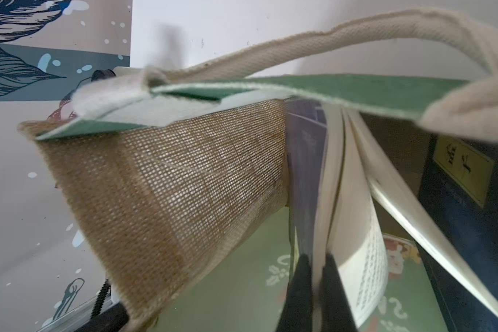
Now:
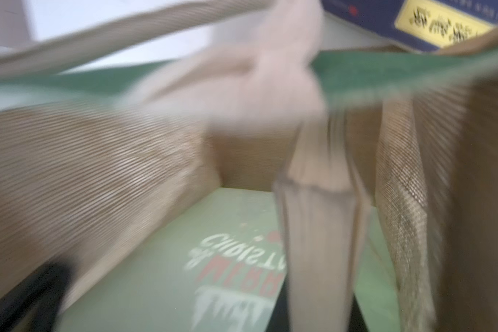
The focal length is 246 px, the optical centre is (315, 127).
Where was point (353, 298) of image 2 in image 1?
moved
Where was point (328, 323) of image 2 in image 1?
moved
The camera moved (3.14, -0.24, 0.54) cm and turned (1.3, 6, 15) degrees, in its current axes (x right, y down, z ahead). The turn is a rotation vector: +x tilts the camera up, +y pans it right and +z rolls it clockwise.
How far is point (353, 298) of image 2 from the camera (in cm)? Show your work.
In image 1: it moved, so can't triangulate
Depth by eye ~ 7.0 cm
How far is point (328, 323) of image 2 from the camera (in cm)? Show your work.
In image 1: it moved, so can't triangulate
Depth by eye ~ 6.4 cm
